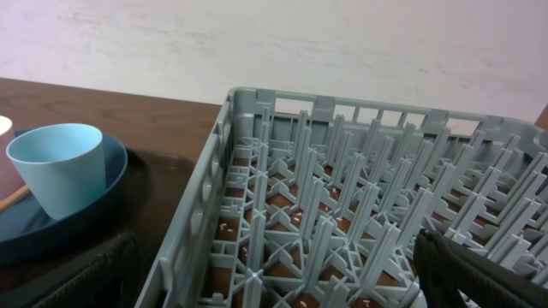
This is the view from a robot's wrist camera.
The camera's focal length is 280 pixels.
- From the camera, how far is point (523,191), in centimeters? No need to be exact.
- 37 centimeters
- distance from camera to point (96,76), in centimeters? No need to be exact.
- 60 centimeters
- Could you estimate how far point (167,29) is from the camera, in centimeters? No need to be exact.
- 54 centimeters
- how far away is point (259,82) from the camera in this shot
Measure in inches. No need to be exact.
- 23 inches
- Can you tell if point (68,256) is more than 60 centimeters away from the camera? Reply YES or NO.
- NO
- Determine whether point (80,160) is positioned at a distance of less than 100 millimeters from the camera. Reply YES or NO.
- NO
